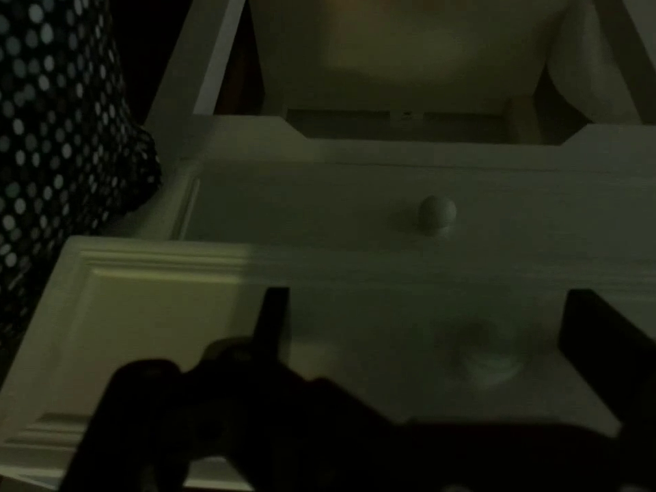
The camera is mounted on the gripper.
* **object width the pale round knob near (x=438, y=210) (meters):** 0.019
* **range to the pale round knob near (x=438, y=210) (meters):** 0.257
